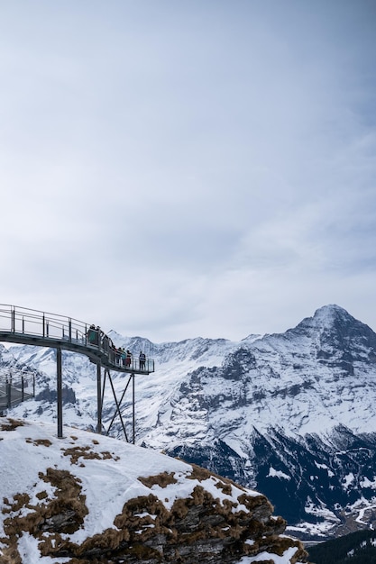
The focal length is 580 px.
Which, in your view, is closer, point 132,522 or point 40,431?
point 132,522

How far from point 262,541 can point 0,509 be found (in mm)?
18715

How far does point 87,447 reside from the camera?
45.3 meters

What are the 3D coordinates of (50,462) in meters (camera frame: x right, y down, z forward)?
(-9.80, 12.84, 41.28)

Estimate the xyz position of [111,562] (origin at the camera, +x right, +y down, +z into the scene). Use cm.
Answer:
(-469, 1720, 3559)

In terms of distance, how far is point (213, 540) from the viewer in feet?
131

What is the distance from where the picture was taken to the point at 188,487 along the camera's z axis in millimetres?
41531

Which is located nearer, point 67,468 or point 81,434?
point 67,468

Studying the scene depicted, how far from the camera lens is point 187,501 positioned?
4031 cm

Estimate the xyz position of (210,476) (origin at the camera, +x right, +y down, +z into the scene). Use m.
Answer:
(1.74, 14.99, 44.84)

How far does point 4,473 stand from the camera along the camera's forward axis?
3928 cm

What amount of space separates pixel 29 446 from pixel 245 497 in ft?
54.4

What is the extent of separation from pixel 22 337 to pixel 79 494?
1563cm

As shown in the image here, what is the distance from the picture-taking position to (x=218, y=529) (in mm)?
40250

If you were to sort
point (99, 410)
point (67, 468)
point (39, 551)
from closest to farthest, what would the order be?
point (39, 551)
point (67, 468)
point (99, 410)

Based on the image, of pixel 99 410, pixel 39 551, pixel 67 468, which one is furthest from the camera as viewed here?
pixel 99 410

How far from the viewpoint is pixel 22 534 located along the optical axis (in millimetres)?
35125

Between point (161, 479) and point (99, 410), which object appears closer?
point (161, 479)

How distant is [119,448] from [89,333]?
1379cm

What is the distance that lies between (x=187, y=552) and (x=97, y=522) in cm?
671

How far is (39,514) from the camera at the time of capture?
119ft

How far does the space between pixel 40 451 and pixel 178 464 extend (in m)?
10.6

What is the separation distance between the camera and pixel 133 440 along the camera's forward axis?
71.5m
